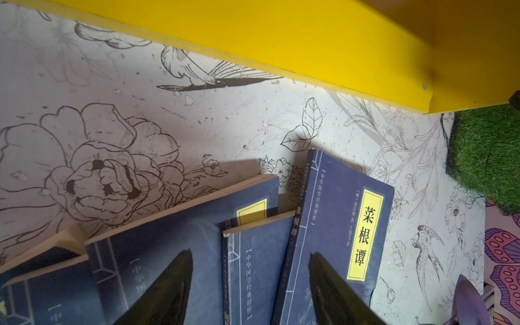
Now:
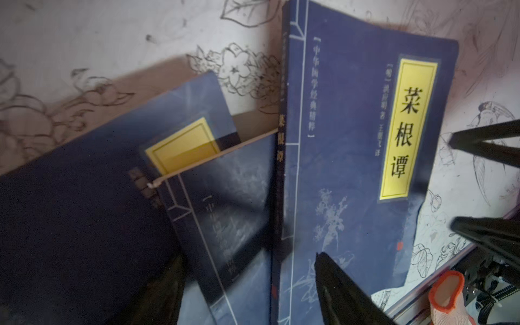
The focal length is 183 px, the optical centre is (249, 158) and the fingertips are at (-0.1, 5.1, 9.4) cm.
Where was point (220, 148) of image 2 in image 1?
[267, 215]
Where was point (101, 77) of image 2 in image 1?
[216, 160]
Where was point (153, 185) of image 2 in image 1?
[226, 235]
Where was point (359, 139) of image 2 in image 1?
[338, 232]
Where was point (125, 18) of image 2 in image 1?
[237, 135]
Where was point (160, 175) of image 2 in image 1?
[236, 225]
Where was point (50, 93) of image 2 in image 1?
[189, 163]
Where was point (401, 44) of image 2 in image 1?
[364, 181]
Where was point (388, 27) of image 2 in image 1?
[361, 168]
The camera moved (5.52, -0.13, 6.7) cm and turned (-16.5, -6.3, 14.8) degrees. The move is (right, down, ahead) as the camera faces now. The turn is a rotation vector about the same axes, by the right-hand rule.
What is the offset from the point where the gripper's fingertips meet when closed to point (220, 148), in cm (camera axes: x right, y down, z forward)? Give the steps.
Match in image 1: (267, 215)
Lens distortion: small
Corrected for the turn = (267, 215) rotated by (16.5, 6.3, -14.8) degrees = (293, 153)
Shift in x = 293 − 220 = 73 px
Pixels from centre = 293 − 249 = 44 px
Depth = (focal length × move right − pixels from centre × move ahead) / shift = (183 × 5.52 − 44 × 6.7) / 73 = (1010.16 − 294.8) / 73 = 715.36 / 73 = 9.8 cm
Right of the camera = (x − centre x) × depth / focal length = (220 − 249) × 9.8 / 183 = -1.6 cm
Down from the camera = (y − centre y) × depth / focal length = (148 − 158) × 9.8 / 183 = -0.5 cm
From the fingertips = (right, down, depth) − fingertips = (-1.6, -0.5, 9.8) − (-0.1, 5.1, 9.4) = (-1.5, -5.6, 0.4) cm
Would the fingertips close on that exact spot? no
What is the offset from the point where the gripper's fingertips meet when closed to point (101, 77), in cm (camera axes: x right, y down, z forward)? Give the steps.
Match in image 1: (216, 160)
Lens distortion: small
Corrected for the turn = (216, 160) rotated by (16.5, 6.3, -14.8) degrees = (230, 113)
Shift in x = 230 − 101 = 129 px
Pixels from centre = 230 − 249 = -19 px
Depth = (focal length × move right − pixels from centre × move ahead) / shift = (183 × 5.52 − (-19) × 6.7) / 129 = (1010.16 − (-127.3)) / 129 = 1137.46 / 129 = 8.8 cm
Right of the camera ≈ -7.1 cm
Down from the camera ≈ -3.7 cm
From the fingertips = (right, down, depth) − fingertips = (-7.1, -3.7, 8.8) − (-0.1, 5.1, 9.4) = (-7.0, -8.8, -0.6) cm
Would the fingertips close on that exact spot? no
